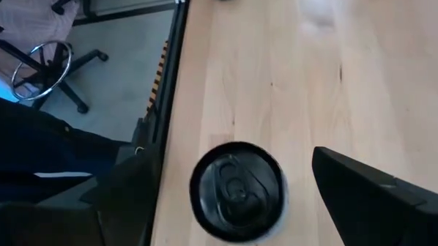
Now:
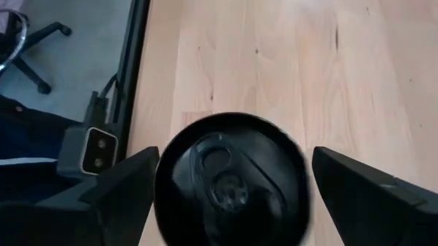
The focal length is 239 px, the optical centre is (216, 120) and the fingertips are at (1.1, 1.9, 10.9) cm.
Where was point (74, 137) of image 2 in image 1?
[125, 154]
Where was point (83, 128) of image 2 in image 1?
[132, 147]
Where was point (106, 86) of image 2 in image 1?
[148, 113]
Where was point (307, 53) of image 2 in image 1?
[315, 85]
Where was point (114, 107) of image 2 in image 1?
[153, 130]
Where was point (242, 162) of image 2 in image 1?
[244, 173]
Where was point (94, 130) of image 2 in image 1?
[140, 149]
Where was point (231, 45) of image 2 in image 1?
[250, 78]
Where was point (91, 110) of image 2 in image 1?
[138, 133]
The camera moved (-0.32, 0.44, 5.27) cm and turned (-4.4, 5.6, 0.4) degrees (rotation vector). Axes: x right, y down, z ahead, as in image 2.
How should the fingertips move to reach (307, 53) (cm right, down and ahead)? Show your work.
Same point in image 1: (315, 85)
Lens distortion: small
Without the rotation = (315, 85) rotated by (4.4, -5.6, -0.4) degrees = (289, 67)
Parallax in x = 289 - 307 = -18 px
Pixels from centre = 289 - 216 = 73 px
Depth = (focal length * move right - pixels from centre * move ahead) / parallax = (239 * (-0.32) - 73 * 5.27) / (-18) = (-76.48 - 384.71) / (-18) = -461.19 / (-18) = 25.6 cm
Right of the camera = (x - centre x) * depth / focal length = (307 - 216) * 25.6 / 239 = 9.7 cm
Down from the camera = (y - centre y) * depth / focal length = (53 - 120) * 25.6 / 239 = -7.2 cm
From the fingertips = (right, down, depth) - fingertips = (9.7, -7.2, 25.6) - (1.1, 1.9, 10.9) = (8.6, -9.1, 14.7) cm
Between the fingers? no
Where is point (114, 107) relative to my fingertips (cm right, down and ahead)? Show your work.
Same point in image 1: (153, 130)
Lens distortion: small, but the shift is too small to rely on once the turn is undone
Estimated depth: about 27.7 cm
Right of the camera = (x - centre x) * depth / focal length = (114 - 216) * 27.7 / 239 = -11.8 cm
Down from the camera = (y - centre y) * depth / focal length = (107 - 120) * 27.7 / 239 = -1.5 cm
From the fingertips = (right, down, depth) - fingertips = (-11.8, -1.5, 27.7) - (1.1, 1.9, 10.9) = (-12.9, -3.4, 16.8) cm
Between the fingers? no
